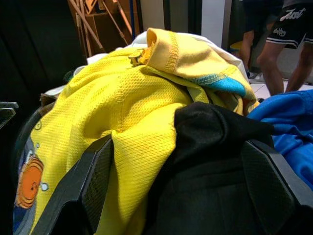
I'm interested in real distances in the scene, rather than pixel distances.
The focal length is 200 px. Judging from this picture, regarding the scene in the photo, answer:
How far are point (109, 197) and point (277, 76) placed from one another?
1437 millimetres

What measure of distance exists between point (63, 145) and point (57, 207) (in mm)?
56

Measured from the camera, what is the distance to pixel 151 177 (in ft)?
0.30

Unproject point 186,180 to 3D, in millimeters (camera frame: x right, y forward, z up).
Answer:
(14, 97, -32)

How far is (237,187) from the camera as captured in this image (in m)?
0.10

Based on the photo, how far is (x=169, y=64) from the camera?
0.396 ft

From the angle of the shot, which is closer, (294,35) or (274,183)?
(274,183)

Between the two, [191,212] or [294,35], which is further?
[294,35]

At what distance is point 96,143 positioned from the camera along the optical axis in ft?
0.31

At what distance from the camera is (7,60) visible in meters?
0.35

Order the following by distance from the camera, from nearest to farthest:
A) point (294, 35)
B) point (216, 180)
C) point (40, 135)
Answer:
point (216, 180) < point (40, 135) < point (294, 35)

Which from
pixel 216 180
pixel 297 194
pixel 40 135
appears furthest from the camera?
pixel 40 135

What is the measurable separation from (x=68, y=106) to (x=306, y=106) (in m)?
0.15

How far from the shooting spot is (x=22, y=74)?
1.230ft

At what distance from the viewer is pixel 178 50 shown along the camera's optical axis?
125 millimetres

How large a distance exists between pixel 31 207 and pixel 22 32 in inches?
14.00

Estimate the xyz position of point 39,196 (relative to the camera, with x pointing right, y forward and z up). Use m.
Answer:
(-0.069, 0.116, -0.048)

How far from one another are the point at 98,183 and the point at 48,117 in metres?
0.08

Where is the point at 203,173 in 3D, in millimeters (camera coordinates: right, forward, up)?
(23, 97, -29)

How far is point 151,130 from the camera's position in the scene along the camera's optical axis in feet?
0.31

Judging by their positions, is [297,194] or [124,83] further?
[124,83]

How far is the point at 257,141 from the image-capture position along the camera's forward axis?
100mm

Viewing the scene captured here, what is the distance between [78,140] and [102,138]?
0.041 feet
